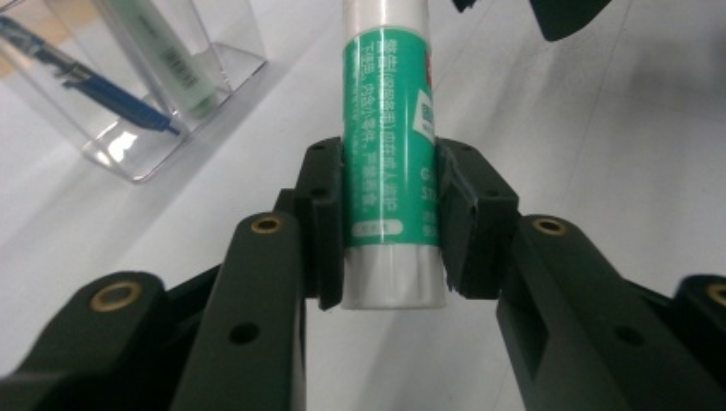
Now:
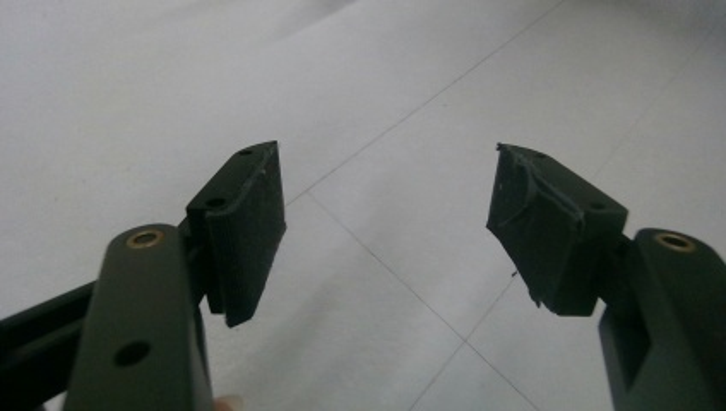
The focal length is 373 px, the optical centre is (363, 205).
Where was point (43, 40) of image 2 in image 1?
out of view
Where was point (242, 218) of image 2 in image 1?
on the gripper
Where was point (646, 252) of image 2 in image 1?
on the gripper
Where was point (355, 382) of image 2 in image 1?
out of view
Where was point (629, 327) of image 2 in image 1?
on the gripper
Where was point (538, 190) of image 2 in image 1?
on the gripper
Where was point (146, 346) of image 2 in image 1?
on the gripper
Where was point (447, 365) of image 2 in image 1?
out of view
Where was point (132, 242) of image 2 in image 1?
on the gripper
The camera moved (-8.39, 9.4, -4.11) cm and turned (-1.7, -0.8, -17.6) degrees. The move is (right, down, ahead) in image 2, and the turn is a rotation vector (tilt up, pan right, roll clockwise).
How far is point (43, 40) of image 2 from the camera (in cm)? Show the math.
Same point in image 1: out of view, so can't triangulate
Depth by eye ≈ 20.9 cm
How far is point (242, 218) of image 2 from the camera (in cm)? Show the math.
Same point in image 1: it moves with the camera, so can't triangulate
Depth by eye ≈ 8.1 cm
